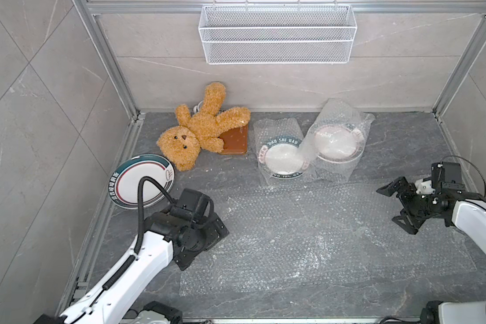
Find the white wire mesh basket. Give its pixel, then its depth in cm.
(298, 28), 87.3 cm
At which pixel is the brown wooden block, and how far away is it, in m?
(235, 139), 1.107 m
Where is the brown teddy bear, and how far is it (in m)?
(180, 143), 1.019 m
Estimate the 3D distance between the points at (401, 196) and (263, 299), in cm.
43.4
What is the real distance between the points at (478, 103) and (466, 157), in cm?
19.7
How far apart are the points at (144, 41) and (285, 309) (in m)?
0.895
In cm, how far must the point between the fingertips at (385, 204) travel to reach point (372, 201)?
7.7
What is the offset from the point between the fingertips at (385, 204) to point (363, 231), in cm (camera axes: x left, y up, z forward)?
5.8, -7.9, 1.1
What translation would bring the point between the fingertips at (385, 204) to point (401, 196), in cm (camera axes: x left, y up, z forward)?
-0.4, 4.1, -10.4
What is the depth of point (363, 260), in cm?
86.2
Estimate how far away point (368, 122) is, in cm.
111.5
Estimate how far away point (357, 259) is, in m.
0.856
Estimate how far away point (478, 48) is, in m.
1.034
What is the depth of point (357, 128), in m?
1.129
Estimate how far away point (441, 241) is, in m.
0.906
